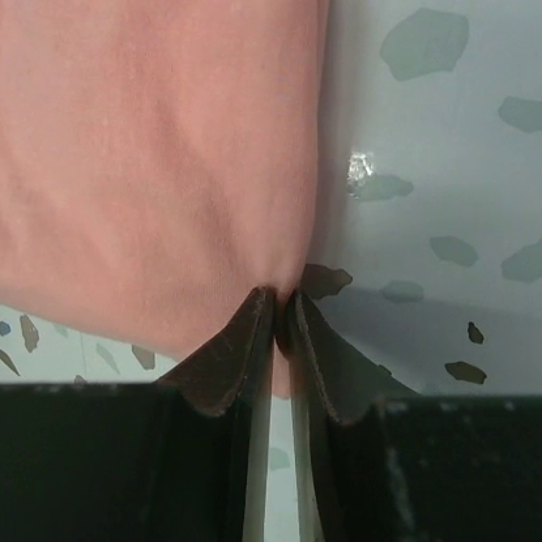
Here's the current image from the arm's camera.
**Question:** Find the distance between the pink cloth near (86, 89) and the camera.
**Answer:** about 15.1 cm

**Question:** Sideways distance, fingertips to the pink cloth?
**Answer:** left: 5.7 cm

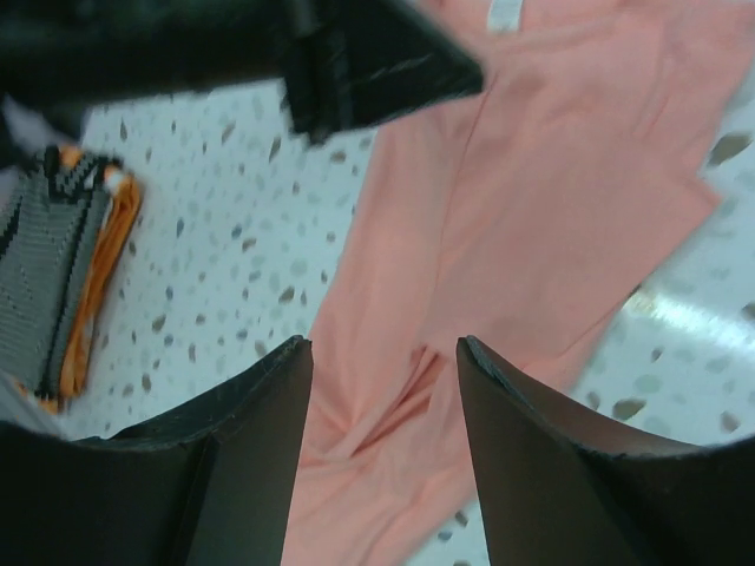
**Question:** Find the distance between the white label and the camera.
**Answer:** about 35.4 cm

**Question:** Sideways distance, fingertips to the pink cloth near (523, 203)?
**Answer:** right: 9.9 cm

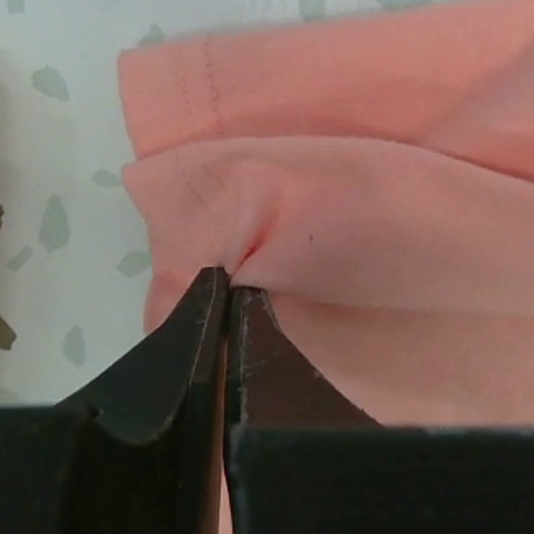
**Question:** Find the distance between the pink cloth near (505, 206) and the camera.
**Answer:** about 14.0 cm

**Question:** Sideways distance, fingertips to the pink cloth?
**Answer:** right: 6.0 cm

